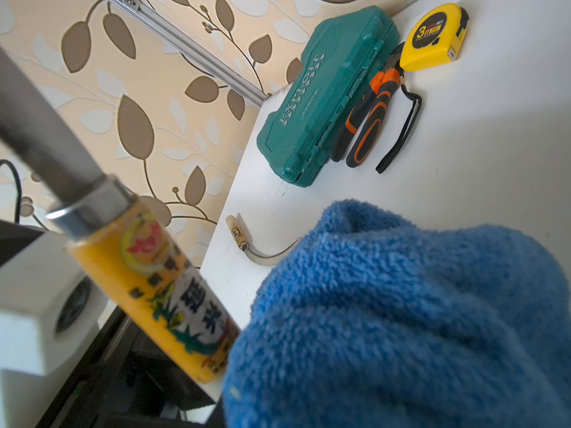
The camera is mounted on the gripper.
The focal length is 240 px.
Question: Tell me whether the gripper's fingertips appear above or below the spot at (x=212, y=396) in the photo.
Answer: above

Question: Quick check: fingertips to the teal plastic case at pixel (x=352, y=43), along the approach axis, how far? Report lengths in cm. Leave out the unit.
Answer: 30.5

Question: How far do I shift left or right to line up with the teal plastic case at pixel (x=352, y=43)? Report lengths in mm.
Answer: right: 89

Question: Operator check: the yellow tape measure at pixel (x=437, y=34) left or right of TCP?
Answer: right

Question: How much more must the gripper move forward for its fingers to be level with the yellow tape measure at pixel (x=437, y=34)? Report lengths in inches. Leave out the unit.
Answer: 8.9

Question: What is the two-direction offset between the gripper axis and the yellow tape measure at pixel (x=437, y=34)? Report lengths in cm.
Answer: right: 15.5 and up: 12.7

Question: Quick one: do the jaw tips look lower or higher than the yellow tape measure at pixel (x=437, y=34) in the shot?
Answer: lower

